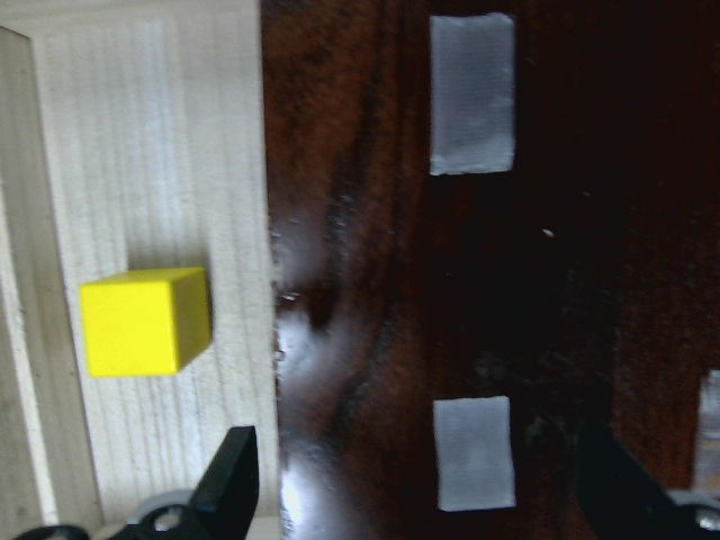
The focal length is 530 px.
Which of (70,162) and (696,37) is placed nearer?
(696,37)

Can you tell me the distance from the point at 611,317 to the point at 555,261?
3.2cm

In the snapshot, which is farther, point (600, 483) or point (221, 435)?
point (221, 435)

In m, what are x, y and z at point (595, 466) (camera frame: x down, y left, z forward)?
(0.048, -0.055, 0.128)

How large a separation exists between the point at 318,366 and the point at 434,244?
0.066 metres

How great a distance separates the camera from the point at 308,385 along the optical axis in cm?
21.0

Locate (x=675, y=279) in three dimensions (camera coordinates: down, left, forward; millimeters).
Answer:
(4, -120, 206)

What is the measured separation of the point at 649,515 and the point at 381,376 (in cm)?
11.7

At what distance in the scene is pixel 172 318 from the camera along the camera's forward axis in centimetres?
23.8

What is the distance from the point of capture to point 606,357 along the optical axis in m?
0.211

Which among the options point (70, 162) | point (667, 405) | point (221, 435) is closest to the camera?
point (667, 405)

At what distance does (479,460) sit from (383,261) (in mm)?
92

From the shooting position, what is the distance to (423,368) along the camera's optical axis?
210 mm

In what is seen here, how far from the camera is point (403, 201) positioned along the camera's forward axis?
200 mm

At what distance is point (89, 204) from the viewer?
284 millimetres

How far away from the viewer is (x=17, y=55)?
0.876 ft

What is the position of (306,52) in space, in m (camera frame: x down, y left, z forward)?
(-0.078, 0.023, 0.190)

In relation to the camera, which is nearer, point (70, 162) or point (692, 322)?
point (692, 322)

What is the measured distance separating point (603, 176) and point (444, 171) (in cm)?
6.0

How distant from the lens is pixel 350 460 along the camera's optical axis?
0.707 ft

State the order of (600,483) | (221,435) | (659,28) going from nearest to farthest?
(600,483) → (659,28) → (221,435)

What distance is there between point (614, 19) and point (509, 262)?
0.313 ft

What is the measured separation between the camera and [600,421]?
0.705ft
